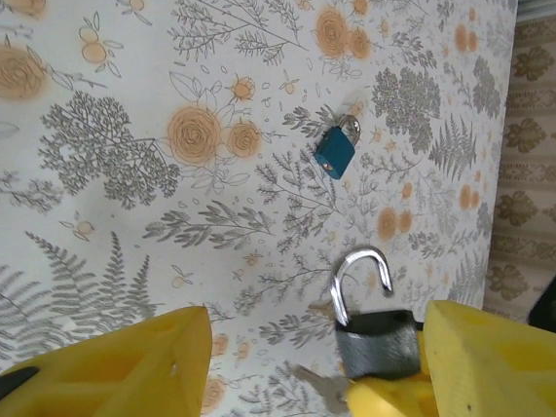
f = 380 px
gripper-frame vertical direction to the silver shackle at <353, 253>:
down
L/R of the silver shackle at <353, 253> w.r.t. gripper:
right
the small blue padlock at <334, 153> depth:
35.3 cm
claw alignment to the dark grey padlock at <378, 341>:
right: 2.4 cm / down: 4.6 cm
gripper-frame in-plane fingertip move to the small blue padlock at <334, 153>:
right: 1.9 cm / down: 5.7 cm
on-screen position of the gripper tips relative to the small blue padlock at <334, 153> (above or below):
below
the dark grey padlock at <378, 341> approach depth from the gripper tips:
3.5 cm
